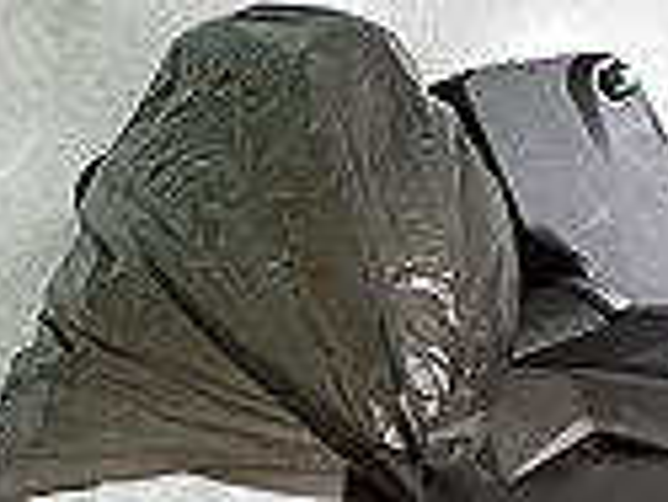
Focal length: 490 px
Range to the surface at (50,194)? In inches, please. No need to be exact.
Close to 27 inches.
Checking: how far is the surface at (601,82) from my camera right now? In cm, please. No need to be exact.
Its depth is about 57 centimetres.
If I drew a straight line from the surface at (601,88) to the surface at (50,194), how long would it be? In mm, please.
It's about 726 millimetres.
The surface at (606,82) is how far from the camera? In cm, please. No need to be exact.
It's about 57 centimetres away.
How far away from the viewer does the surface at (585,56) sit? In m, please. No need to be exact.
0.58 metres or so.
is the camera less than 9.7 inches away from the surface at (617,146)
no
